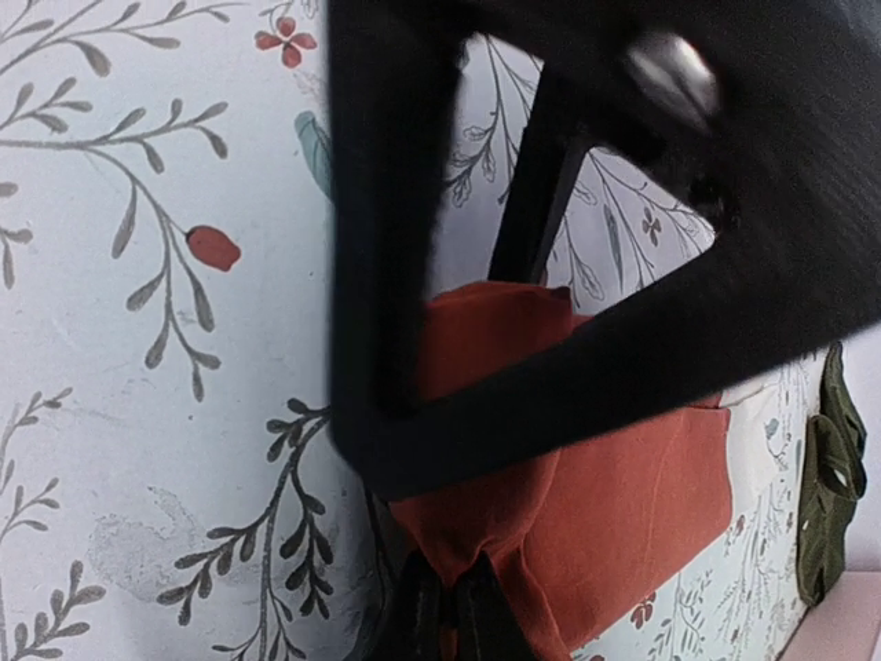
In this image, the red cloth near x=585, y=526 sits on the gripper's right.
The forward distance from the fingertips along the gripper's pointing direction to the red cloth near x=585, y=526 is 19 mm.
